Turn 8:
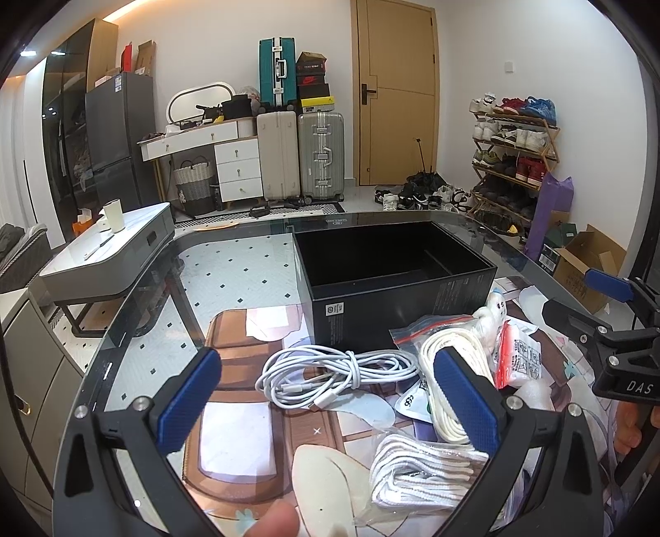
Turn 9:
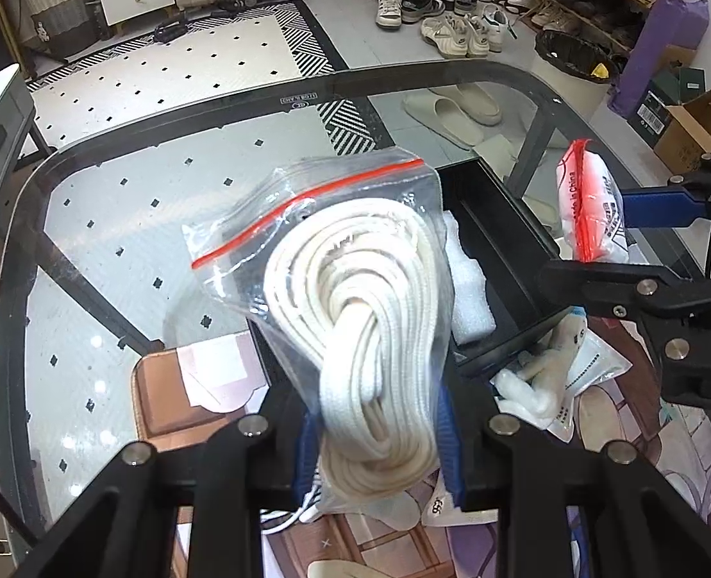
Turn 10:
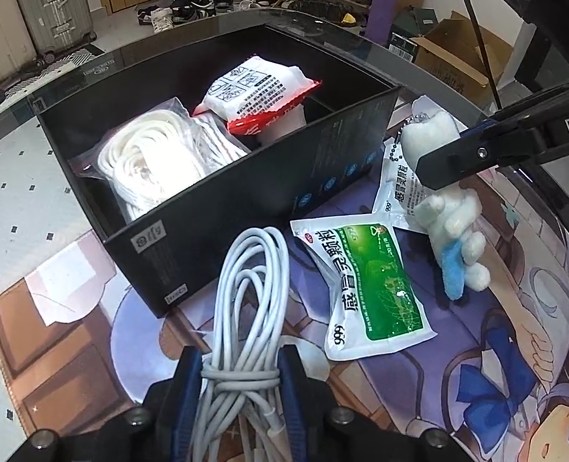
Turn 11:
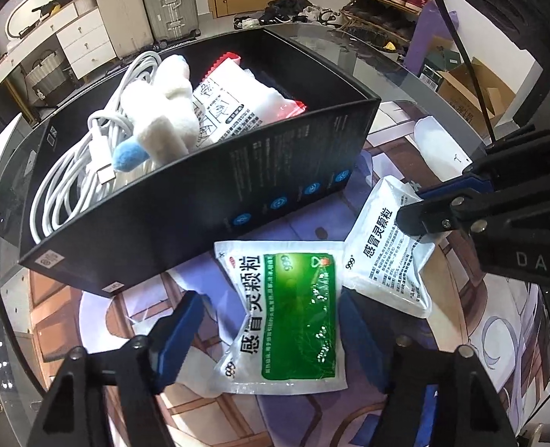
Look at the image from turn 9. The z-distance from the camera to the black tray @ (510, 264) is 25.4 cm.
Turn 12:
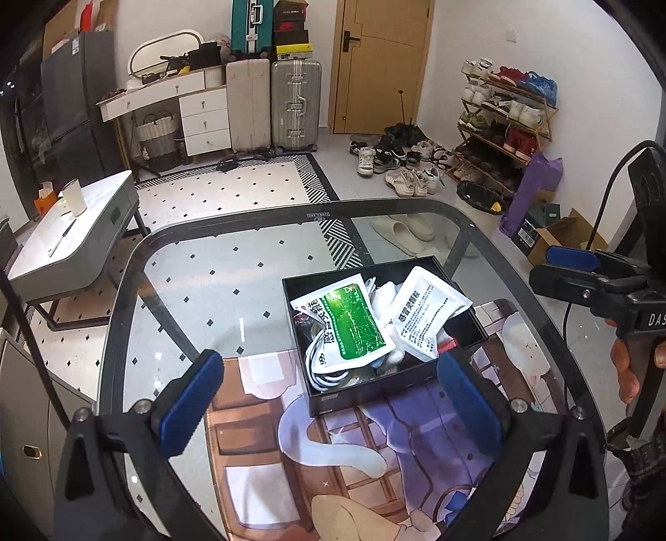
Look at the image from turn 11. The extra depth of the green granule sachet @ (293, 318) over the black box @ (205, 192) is 2.0 cm.
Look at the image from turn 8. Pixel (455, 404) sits 8.2 cm from the camera.
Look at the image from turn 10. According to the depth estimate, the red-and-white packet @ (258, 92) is 17.0 cm from the camera.
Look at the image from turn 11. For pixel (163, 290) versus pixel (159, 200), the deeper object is pixel (163, 290).
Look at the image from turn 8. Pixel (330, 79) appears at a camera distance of 180.0 cm.
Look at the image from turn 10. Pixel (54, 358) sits 12.9 cm from the camera.
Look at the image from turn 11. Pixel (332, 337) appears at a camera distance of 10.8 cm.
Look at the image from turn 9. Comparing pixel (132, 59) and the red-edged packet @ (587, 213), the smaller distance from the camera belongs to the red-edged packet @ (587, 213).
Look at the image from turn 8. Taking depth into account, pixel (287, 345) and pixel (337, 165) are 183.4 cm apart.
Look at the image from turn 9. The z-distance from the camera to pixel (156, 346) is 66.5 cm.
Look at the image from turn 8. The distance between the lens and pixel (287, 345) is 22.9 cm.
